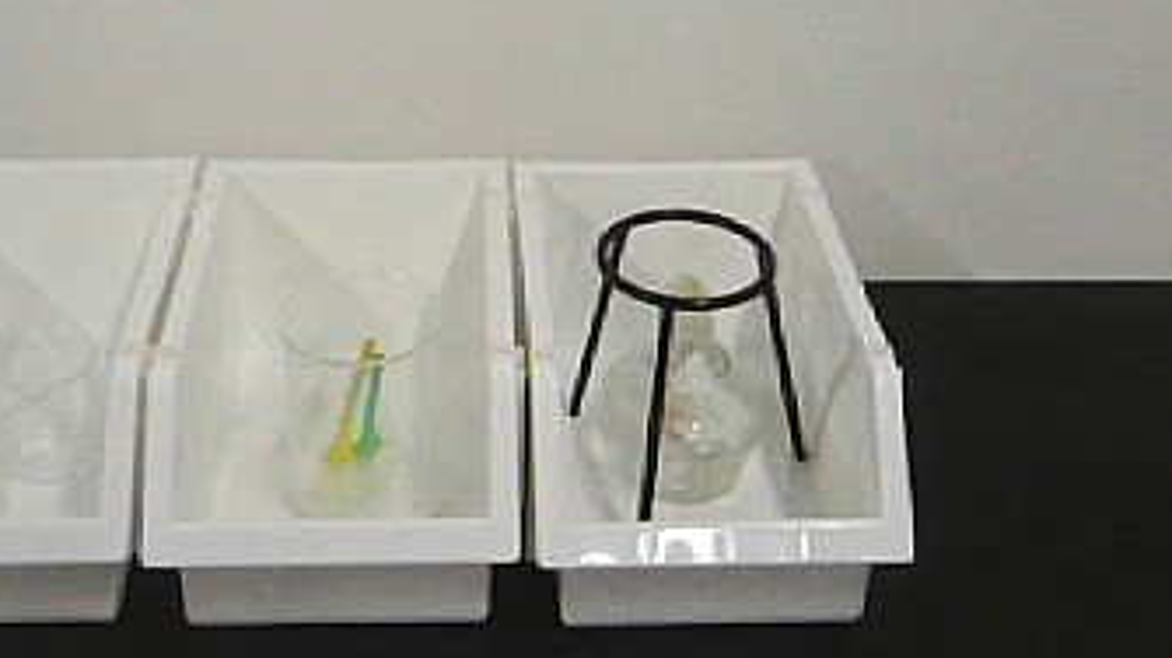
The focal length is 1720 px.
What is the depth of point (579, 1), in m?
0.921
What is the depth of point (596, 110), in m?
0.944
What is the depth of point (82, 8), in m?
0.916
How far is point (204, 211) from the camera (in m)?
0.854
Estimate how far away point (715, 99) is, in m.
0.940
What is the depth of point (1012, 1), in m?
0.920
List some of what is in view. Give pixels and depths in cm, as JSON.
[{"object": "yellow green plastic spoons", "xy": [362, 435], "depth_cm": 81.8}, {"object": "black metal tripod stand", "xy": [613, 243], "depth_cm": 88.8}, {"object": "glass beaker in middle bin", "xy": [355, 418], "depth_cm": 83.3}, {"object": "glass flask under tripod", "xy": [687, 432], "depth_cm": 82.0}]
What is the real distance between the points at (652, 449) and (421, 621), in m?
0.148
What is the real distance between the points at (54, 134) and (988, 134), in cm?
51.4
